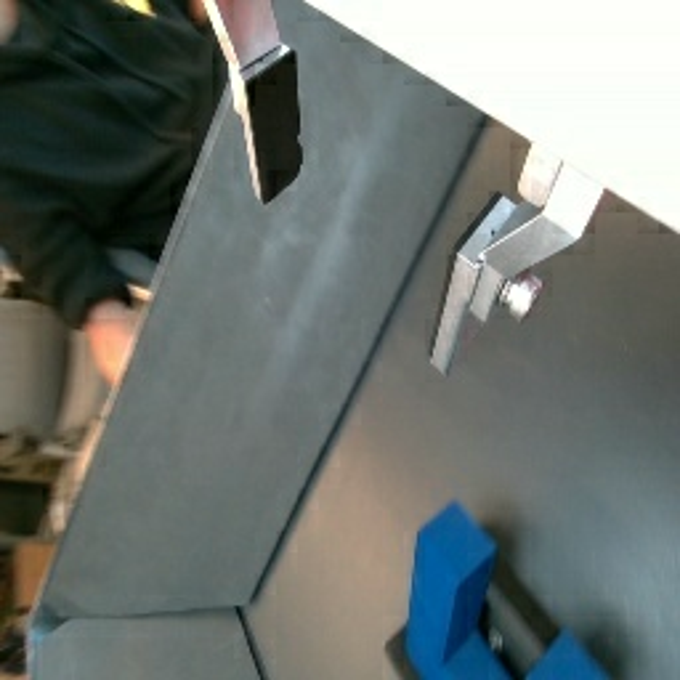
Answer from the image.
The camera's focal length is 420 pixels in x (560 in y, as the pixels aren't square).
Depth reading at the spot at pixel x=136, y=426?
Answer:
42.8 centimetres or so.
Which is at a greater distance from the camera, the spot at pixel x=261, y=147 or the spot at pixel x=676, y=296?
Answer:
It would be the spot at pixel x=676, y=296.
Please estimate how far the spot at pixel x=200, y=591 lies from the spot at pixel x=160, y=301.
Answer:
About 23.3 centimetres.
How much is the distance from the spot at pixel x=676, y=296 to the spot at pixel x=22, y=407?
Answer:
Roughly 198.7 centimetres in a straight line.
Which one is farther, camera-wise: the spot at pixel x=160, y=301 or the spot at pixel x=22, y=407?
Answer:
The spot at pixel x=22, y=407 sits farther back.
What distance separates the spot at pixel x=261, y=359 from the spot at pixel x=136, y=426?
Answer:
Approximately 14.5 centimetres.
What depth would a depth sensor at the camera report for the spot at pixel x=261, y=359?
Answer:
40.7 centimetres, roughly.
